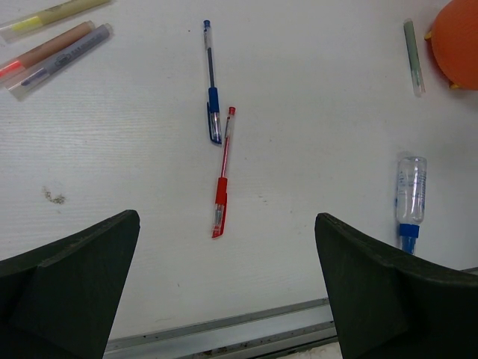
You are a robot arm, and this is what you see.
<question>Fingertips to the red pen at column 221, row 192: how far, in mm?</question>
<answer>170 mm</answer>
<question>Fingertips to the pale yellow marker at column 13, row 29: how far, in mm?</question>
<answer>300 mm</answer>
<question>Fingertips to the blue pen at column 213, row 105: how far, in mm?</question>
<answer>207 mm</answer>
